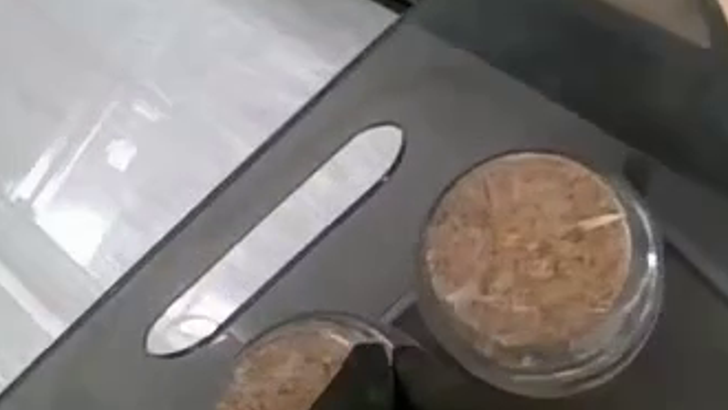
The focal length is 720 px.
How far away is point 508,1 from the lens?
0.192 meters

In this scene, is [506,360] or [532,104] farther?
[532,104]

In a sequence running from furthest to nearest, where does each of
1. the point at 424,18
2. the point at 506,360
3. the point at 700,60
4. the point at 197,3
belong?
the point at 197,3
the point at 424,18
the point at 700,60
the point at 506,360

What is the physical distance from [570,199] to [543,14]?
0.087 metres

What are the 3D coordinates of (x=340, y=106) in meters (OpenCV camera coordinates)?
(-0.007, -0.027, 0.202)

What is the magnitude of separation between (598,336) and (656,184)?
0.073m

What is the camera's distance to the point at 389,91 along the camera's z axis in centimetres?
19.9

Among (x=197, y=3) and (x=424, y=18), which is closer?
(x=424, y=18)

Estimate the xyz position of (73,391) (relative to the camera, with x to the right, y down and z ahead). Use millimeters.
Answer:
(-83, 53, 198)

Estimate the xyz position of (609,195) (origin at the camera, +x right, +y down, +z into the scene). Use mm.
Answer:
(39, -1, 116)

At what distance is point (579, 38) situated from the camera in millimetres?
185

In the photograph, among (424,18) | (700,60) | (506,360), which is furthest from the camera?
(424,18)

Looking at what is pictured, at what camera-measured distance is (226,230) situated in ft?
0.657

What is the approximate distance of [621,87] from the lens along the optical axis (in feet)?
0.591

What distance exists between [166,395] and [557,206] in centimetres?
12.3

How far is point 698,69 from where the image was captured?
0.176 meters

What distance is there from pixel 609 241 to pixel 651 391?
64 millimetres

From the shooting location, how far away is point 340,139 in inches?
7.86

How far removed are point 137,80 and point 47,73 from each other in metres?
0.038

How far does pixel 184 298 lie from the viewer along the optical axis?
0.197 metres

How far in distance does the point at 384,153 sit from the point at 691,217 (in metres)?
0.077

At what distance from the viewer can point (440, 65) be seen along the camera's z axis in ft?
0.642
